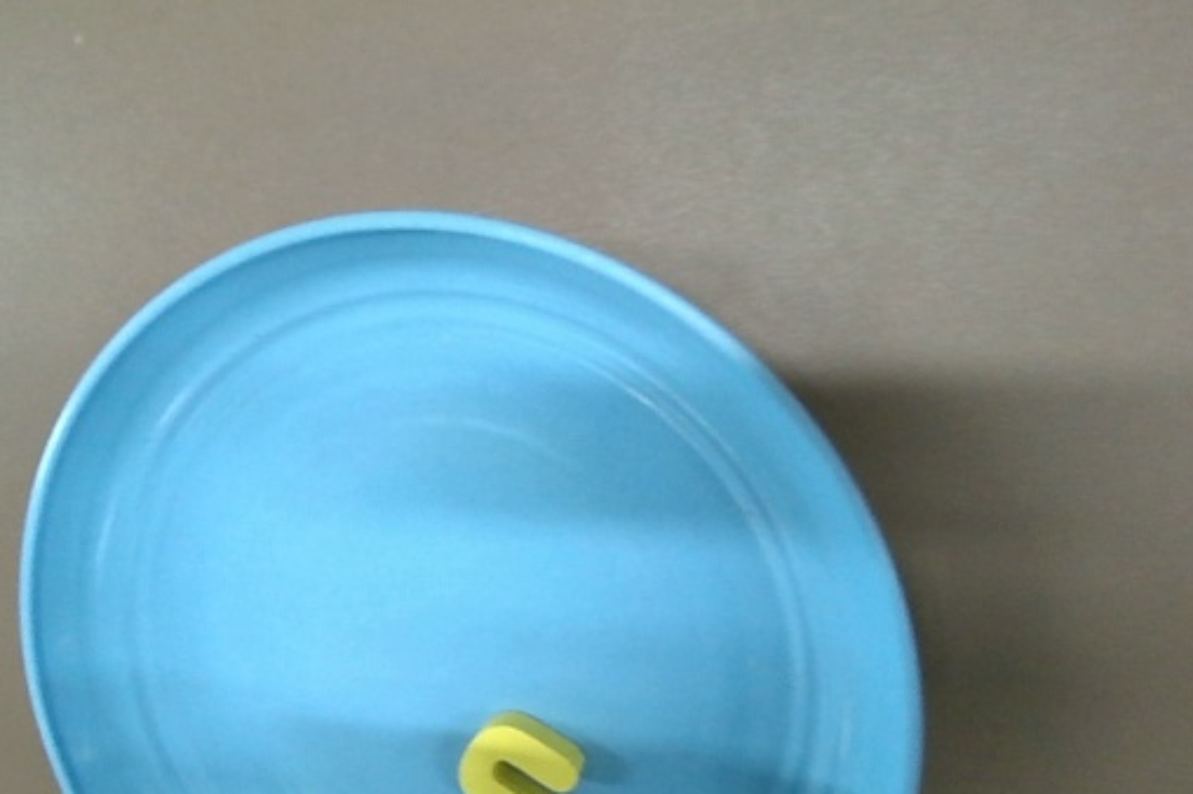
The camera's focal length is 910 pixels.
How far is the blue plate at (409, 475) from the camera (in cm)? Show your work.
True size ≈ 18.6 cm
Opposite edges: (23, 559), (906, 620)
Apparent size = √((906 - 23)² + (620 - 559)²) = 885 px
Distance = focal length × true size / apparent size = 910 × 18.6 / 885 = 19.1 cm
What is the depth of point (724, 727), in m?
0.186
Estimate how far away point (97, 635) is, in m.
0.218
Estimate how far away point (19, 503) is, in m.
0.237
